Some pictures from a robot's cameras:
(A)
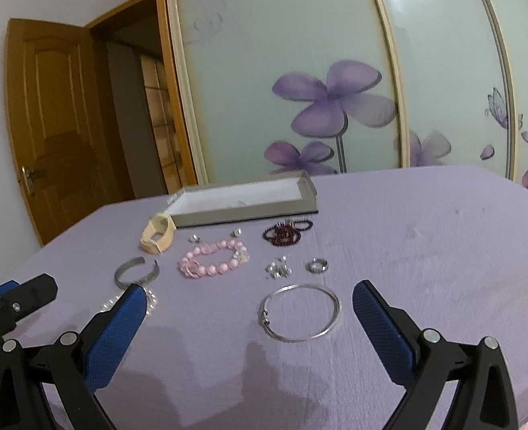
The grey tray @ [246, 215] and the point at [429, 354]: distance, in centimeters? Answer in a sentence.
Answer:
My estimate is 35.7 cm.
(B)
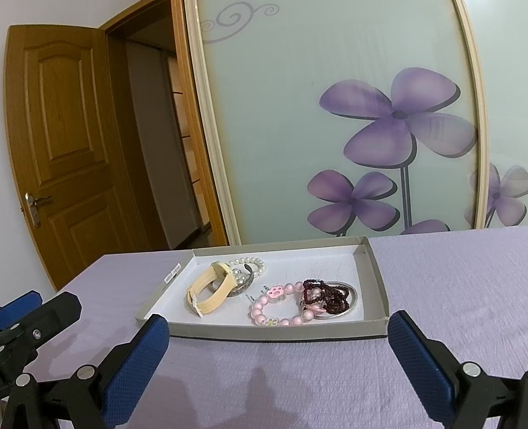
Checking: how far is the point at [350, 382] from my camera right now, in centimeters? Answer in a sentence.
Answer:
The depth is 18.3 cm.
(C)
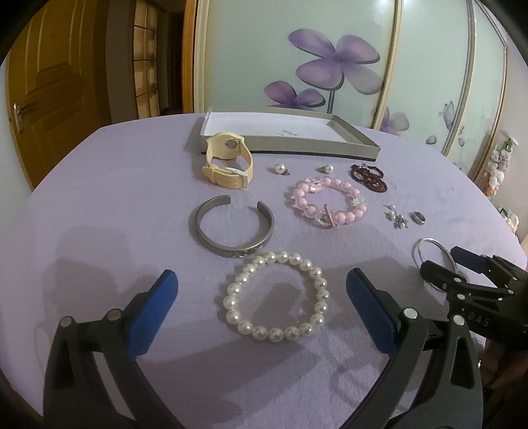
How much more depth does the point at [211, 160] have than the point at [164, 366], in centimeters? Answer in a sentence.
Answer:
The point at [211, 160] is 15.1 cm farther back.
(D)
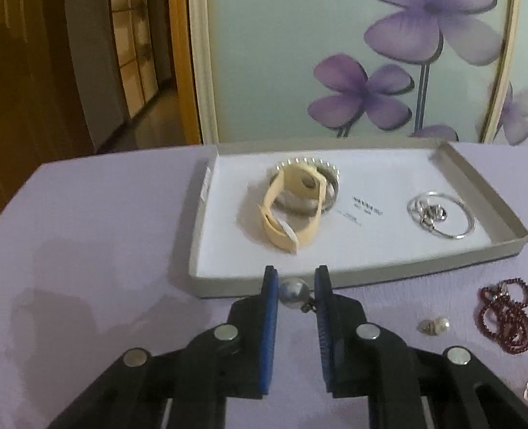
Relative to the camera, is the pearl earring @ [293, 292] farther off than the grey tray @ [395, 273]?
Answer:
nope
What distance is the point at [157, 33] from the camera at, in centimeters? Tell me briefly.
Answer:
Estimated at 276.7 cm.
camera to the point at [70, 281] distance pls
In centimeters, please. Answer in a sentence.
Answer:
I'd say 22.6 cm.
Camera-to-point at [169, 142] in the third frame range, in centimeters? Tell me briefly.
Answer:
29.5 cm, roughly.
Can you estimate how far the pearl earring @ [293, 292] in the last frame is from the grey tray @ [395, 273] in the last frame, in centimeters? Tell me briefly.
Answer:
Roughly 11.7 cm in a straight line.
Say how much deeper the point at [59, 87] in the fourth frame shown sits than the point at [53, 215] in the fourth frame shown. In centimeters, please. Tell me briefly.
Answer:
Around 92.0 cm, I think.
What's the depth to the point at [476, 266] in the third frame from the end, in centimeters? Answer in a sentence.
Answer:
The point at [476, 266] in the third frame from the end sits about 28.1 cm away.
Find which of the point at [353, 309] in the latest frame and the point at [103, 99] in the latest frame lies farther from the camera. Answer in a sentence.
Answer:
The point at [103, 99] in the latest frame, it's more distant.
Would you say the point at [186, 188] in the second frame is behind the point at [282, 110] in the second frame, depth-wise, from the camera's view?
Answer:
yep
